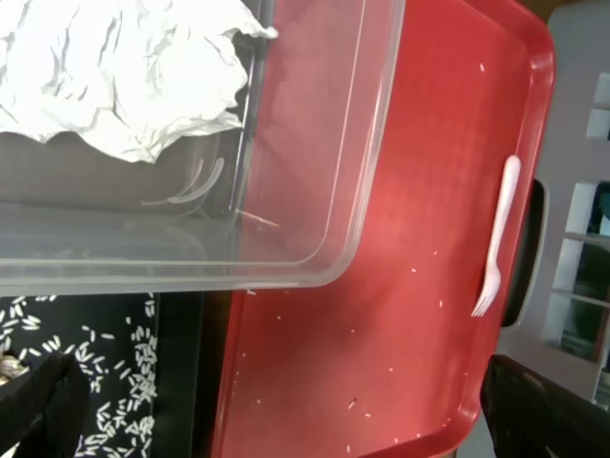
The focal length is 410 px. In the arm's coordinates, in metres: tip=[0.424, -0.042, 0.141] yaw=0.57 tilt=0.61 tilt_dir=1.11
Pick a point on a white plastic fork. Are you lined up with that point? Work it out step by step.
White plastic fork: at (492, 281)
Going straight down, the gripper lands at: (140, 252)
Gap right in the picture ~ 0.321 m
Gap up in the picture ~ -0.060 m
Picture right, in the arm's axes = (cos(yaw), sin(yaw)) = (cos(0.57), sin(0.57)) = (0.842, 0.540)
Picture up, in the arm's axes = (-sin(yaw), cos(yaw)) = (-0.540, 0.842)
Move = gap right * picture right + gap up * picture up = 0.321 * (0.842, 0.540) + (-0.060) * (-0.540, 0.842) = (0.303, 0.123) m
Goal = tip + move = (0.424, -0.042) + (0.303, 0.123) = (0.727, 0.081) m
Length of the move = sqrt(0.303**2 + 0.123**2) = 0.327 m
Lined up (within 0.02 m)? 0.327 >= 0.02, so no
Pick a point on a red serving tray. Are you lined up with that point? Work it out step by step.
Red serving tray: at (374, 341)
Going straight down, the gripper lands at: (140, 252)
Gap right in the picture ~ 0.179 m
Gap up in the picture ~ -0.092 m
Picture right, in the arm's axes = (cos(yaw), sin(yaw)) = (cos(0.57), sin(0.57)) = (0.842, 0.540)
Picture up, in the arm's axes = (-sin(yaw), cos(yaw)) = (-0.540, 0.842)
Move = gap right * picture right + gap up * picture up = 0.179 * (0.842, 0.540) + (-0.092) * (-0.540, 0.842) = (0.200, 0.019) m
Goal = tip + move = (0.424, -0.042) + (0.200, 0.019) = (0.624, -0.023) m
Length of the move = sqrt(0.200**2 + 0.019**2) = 0.201 m
Lined up (within 0.02 m)? 0.201 >= 0.02, so no
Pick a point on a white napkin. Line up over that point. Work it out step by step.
White napkin: at (116, 70)
Going straight down, the gripper lands at: (140, 252)
Gap right in the picture ~ -0.010 m
Gap up in the picture ~ 0.090 m
Picture right, in the arm's axes = (cos(yaw), sin(yaw)) = (cos(0.57), sin(0.57)) = (0.842, 0.540)
Picture up, in the arm's axes = (-sin(yaw), cos(yaw)) = (-0.540, 0.842)
Move = gap right * picture right + gap up * picture up = -0.010 * (0.842, 0.540) + 0.090 * (-0.540, 0.842) = (-0.057, 0.070) m
Goal = tip + move = (0.424, -0.042) + (-0.057, 0.070) = (0.367, 0.028) m
Length of the move = sqrt((-0.057)**2 + 0.070**2) = 0.090 m
Lined up before moving (within 0.02 m)? 0.090 >= 0.02, so no
